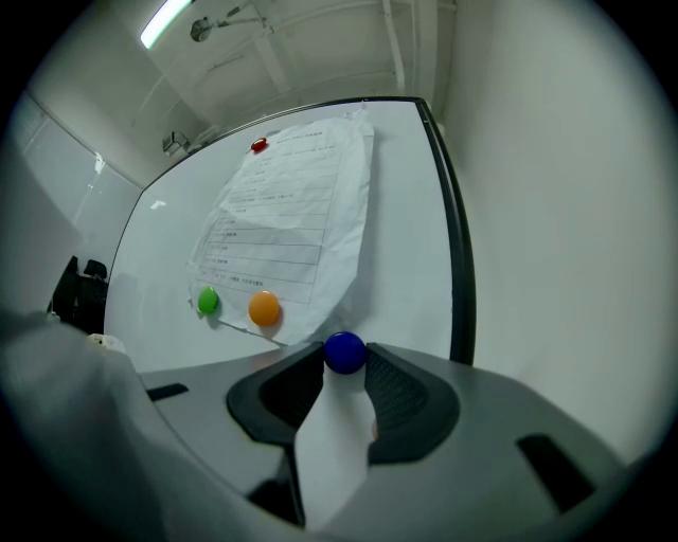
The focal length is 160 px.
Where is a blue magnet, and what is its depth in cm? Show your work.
Position in the image: (344, 353)
Edges: (344, 331), (344, 374)
Span in the image = 374 - 331 = 43 px
Physical span: about 2.7 cm
Distance = focal length * physical span / span in the image = 160 * 2.7 / 43 = 10.0 cm
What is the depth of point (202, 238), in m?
0.168
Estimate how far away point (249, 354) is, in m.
0.121
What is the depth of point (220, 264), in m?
0.152
